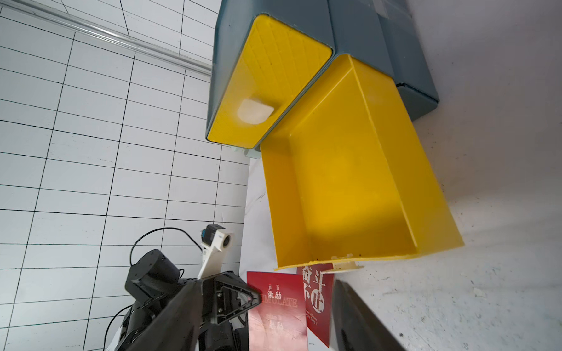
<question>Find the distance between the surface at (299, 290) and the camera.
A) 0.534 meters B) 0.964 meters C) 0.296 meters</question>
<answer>C</answer>
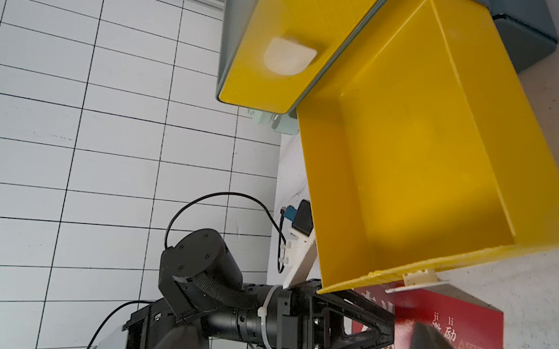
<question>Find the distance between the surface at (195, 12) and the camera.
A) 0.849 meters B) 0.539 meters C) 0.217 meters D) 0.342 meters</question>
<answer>A</answer>
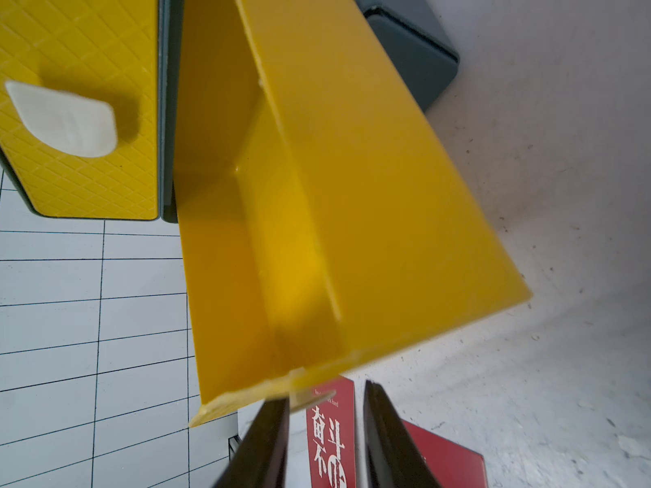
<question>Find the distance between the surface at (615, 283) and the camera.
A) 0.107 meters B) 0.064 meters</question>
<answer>A</answer>
